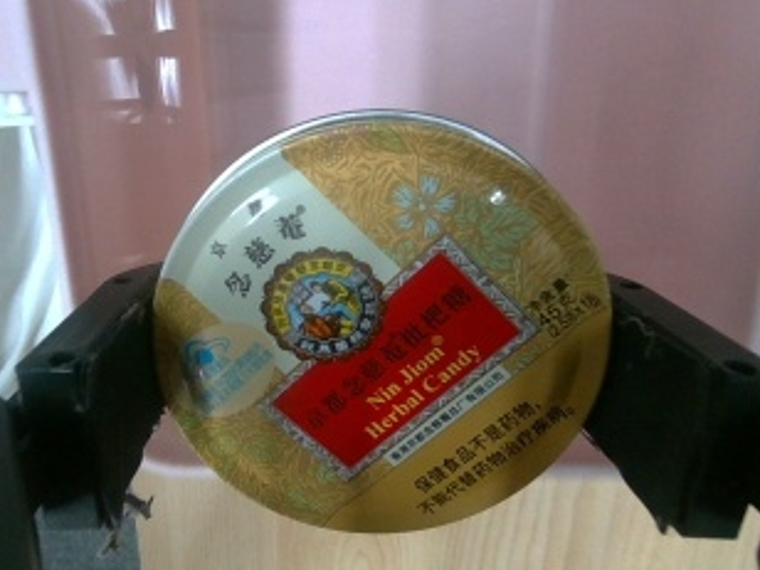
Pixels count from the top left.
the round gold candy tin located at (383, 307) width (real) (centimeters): 7.0
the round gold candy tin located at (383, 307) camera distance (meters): 0.080
